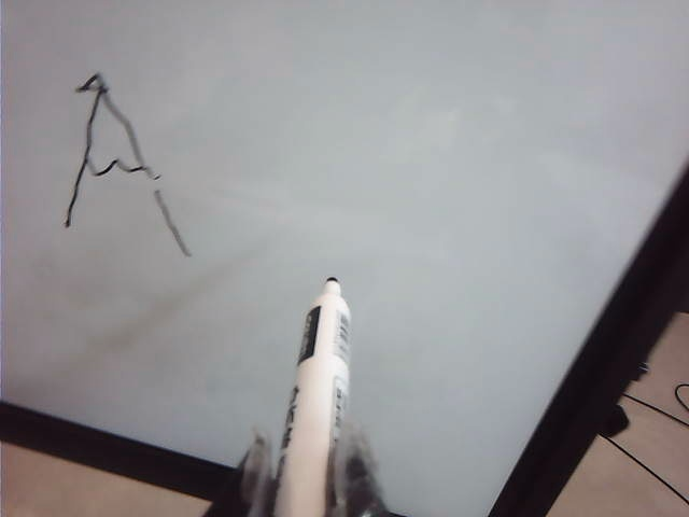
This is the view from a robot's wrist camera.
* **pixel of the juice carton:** Juice carton not found.
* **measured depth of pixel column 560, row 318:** 33.8 cm.
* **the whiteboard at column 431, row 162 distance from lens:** 30.3 cm.
